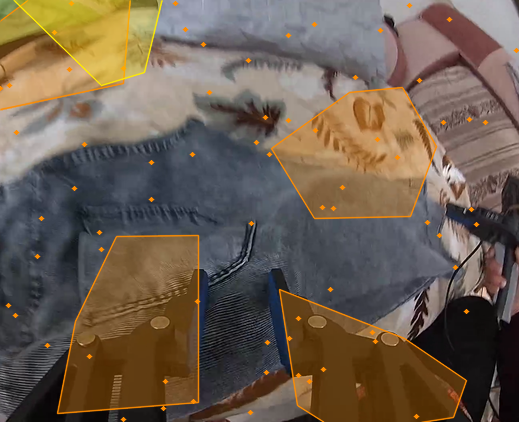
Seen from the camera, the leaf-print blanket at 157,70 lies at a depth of 30.8 cm.
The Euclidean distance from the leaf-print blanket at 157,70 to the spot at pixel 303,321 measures 38.1 cm.
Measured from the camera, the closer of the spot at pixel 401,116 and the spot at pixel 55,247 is the spot at pixel 55,247.
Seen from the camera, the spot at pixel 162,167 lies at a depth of 20.5 cm.
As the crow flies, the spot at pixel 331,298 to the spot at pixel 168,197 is 16.9 cm.
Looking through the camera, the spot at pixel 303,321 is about 8.4 cm away.
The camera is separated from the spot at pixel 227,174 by 22.8 cm.
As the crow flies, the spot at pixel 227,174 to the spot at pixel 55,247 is 16.2 cm.
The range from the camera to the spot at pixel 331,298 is 20.7 cm.
